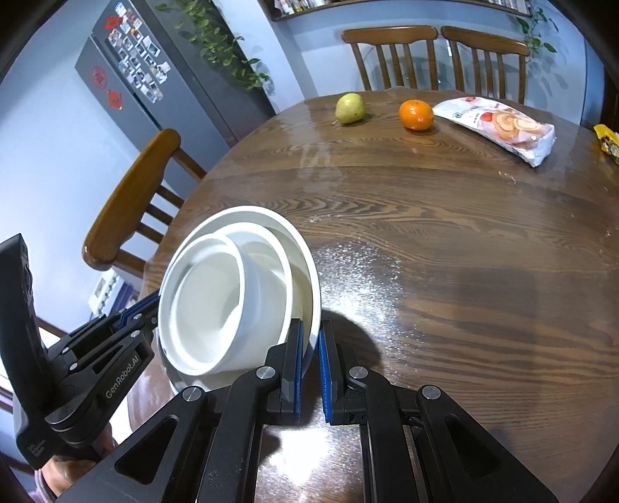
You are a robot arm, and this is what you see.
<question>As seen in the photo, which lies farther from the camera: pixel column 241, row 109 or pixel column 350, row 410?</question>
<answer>Pixel column 241, row 109.</answer>
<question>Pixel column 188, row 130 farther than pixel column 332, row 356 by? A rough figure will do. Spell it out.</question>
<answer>Ninety-three centimetres.</answer>
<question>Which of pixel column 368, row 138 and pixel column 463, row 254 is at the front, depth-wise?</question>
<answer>Pixel column 463, row 254.</answer>
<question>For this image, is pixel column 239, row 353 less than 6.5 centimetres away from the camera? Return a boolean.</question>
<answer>False</answer>
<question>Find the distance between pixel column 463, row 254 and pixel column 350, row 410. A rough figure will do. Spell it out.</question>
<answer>Twenty-one centimetres.</answer>
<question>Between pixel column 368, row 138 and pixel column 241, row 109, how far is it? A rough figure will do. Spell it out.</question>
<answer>One hundred eight centimetres.</answer>
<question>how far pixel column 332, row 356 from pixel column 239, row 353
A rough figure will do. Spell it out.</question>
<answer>Five centimetres.</answer>
